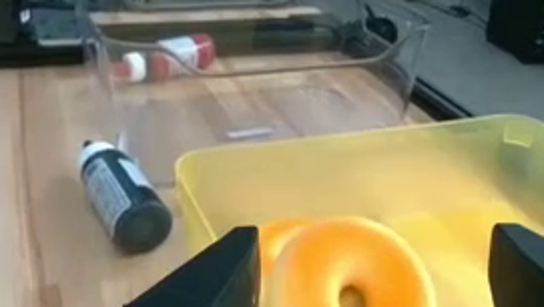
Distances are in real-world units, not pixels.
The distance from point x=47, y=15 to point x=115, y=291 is 421mm.
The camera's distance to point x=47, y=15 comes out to 693mm.
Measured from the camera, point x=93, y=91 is 612mm away.
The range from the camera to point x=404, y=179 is 430mm.
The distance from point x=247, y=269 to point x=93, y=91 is 547mm.
